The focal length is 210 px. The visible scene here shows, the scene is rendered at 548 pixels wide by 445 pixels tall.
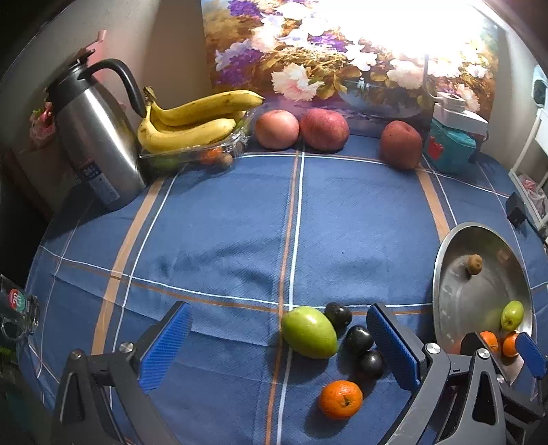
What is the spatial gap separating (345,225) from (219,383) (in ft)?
0.710

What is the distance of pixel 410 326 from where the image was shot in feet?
0.560

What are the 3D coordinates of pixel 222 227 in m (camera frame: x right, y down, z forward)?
(-0.066, -0.016, 0.248)

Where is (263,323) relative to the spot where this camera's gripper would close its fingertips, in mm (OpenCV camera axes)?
(-12, 43, 57)

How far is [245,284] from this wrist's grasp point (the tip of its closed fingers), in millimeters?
86

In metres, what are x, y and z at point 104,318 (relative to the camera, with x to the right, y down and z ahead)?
(-0.223, 0.100, 0.190)

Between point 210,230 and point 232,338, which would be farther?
point 210,230

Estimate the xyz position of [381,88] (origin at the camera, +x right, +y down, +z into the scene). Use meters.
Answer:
(0.183, -0.266, 0.262)

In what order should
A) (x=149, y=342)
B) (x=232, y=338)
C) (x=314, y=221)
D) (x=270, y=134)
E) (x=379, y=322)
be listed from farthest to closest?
(x=270, y=134) → (x=314, y=221) → (x=232, y=338) → (x=379, y=322) → (x=149, y=342)

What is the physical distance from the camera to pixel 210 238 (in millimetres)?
242

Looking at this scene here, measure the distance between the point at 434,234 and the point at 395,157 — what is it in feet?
0.439

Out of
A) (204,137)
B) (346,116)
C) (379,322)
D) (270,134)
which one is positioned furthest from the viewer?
(346,116)

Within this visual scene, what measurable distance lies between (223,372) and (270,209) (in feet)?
0.627

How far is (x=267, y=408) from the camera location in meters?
0.144

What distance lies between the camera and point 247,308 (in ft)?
0.643

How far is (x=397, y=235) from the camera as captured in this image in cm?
22.5

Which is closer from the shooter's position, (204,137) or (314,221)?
(314,221)

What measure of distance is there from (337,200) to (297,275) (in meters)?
0.113

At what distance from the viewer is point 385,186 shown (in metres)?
0.266

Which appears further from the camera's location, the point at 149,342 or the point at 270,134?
the point at 270,134

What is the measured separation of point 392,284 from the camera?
19.5cm

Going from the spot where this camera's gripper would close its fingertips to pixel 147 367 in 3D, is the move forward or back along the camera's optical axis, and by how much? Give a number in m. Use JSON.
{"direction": "back", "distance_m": 0.073}

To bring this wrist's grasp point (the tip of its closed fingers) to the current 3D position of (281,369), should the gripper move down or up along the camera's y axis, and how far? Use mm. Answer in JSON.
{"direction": "down", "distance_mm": 81}

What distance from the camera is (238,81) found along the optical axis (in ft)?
0.946

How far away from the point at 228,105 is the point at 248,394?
0.358 metres

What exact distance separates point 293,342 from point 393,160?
0.967 ft

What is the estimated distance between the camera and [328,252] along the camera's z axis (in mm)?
221
